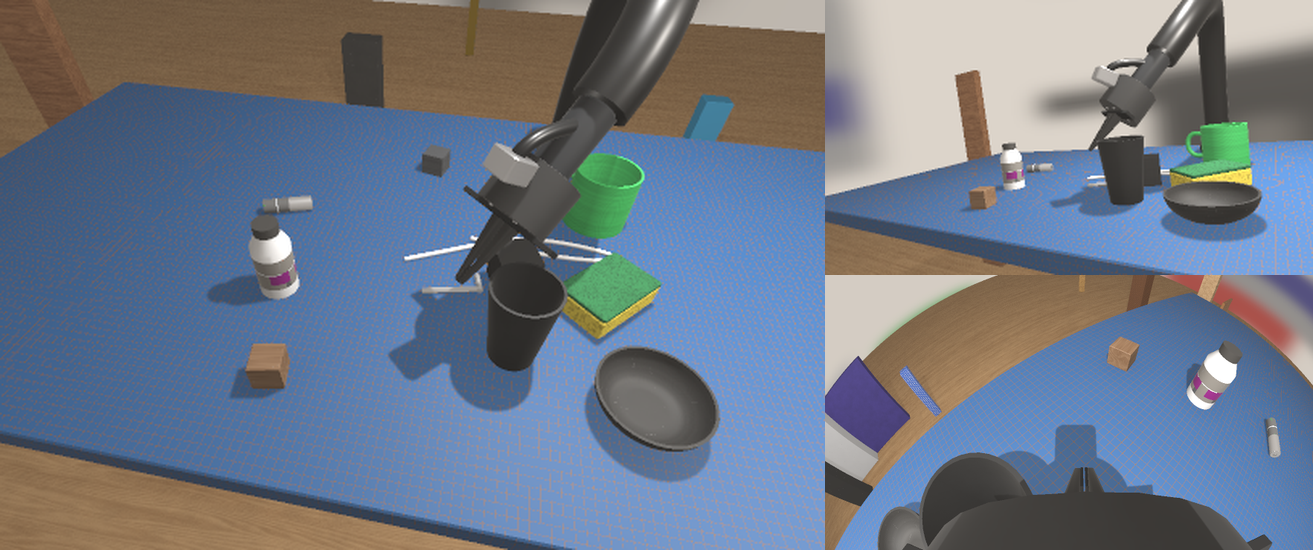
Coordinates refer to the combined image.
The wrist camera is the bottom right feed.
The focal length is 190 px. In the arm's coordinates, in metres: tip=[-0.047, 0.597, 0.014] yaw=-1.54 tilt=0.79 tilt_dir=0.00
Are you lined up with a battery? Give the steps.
Battery: pixel (1273, 437)
Going straight down, the gripper lands at: (1081, 494)
Gap right in the picture: about 0.312 m
Gap up in the picture: about 0.049 m
Picture right, in the arm's axes = (cos(yaw), sin(yaw)) = (cos(-1.54), sin(-1.54)) = (0.031, -1.000)
Picture up, in the arm's axes = (-sin(yaw), cos(yaw)) = (1.000, 0.031)
Move = gap right * picture right + gap up * picture up = 0.312 * (0.031, -1.000) + 0.049 * (1.000, 0.031) = (0.059, -0.310) m
New position = tip + move = (-0.047, 0.597) + (0.059, -0.310) = (0.012, 0.287) m
Length of the move = sqrt(0.059^2 + (-0.310)^2) = 0.316 m
Lined up (within 0.02 m)? 0.316 >= 0.02, so no
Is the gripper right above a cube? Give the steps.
Cube: pixel (1123, 353)
Going straight down, the gripper lands at: (1081, 494)
Gap right in the picture: about 0.059 m
Gap up in the picture: about 0.178 m
Picture right, in the arm's axes = (cos(yaw), sin(yaw)) = (cos(-1.54), sin(-1.54)) = (0.031, -1.000)
Picture up, in the arm's axes = (-sin(yaw), cos(yaw)) = (1.000, 0.031)
Move = gap right * picture right + gap up * picture up = 0.059 * (0.031, -1.000) + 0.178 * (1.000, 0.031) = (0.180, -0.053) m
New position = tip + move = (-0.047, 0.597) + (0.180, -0.053) = (0.133, 0.544) m
Length of the move = sqrt(0.180^2 + (-0.053)^2) = 0.188 m
Lined up (within 0.02 m)? 0.188 >= 0.02, so no
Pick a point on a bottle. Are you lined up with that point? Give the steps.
Bottle: pixel (1214, 375)
Going straight down, the gripper lands at: (1081, 494)
Gap right in the picture: about 0.165 m
Gap up in the picture: about 0.116 m
Picture right, in the arm's axes = (cos(yaw), sin(yaw)) = (cos(-1.54), sin(-1.54)) = (0.031, -1.000)
Picture up, in the arm's axes = (-sin(yaw), cos(yaw)) = (1.000, 0.031)
Move = gap right * picture right + gap up * picture up = 0.165 * (0.031, -1.000) + 0.116 * (1.000, 0.031) = (0.121, -0.161) m
New position = tip + move = (-0.047, 0.597) + (0.121, -0.161) = (0.074, 0.436) m
Length of the move = sqrt(0.121^2 + (-0.161)^2) = 0.201 m
Lined up (within 0.02 m)? 0.201 >= 0.02, so no
